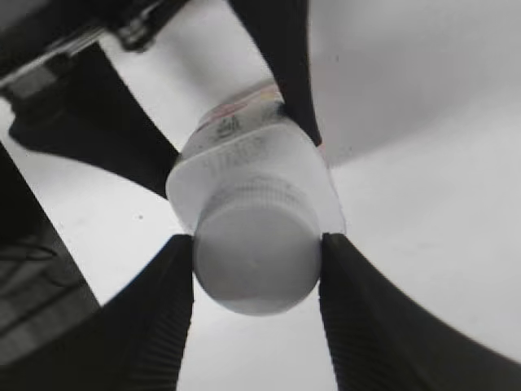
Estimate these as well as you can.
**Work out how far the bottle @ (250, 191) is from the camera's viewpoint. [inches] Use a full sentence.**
In camera coordinates, the bottle @ (250, 191) has a depth of 4.5 in.

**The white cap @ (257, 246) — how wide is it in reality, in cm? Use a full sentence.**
The white cap @ (257, 246) is roughly 3.4 cm across.

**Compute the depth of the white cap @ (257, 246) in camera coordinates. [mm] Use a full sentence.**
The white cap @ (257, 246) lies at roughly 108 mm from the camera.

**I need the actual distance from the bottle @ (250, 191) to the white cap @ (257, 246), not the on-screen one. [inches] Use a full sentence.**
Between the bottle @ (250, 191) and the white cap @ (257, 246), the distance is 0.6 in.

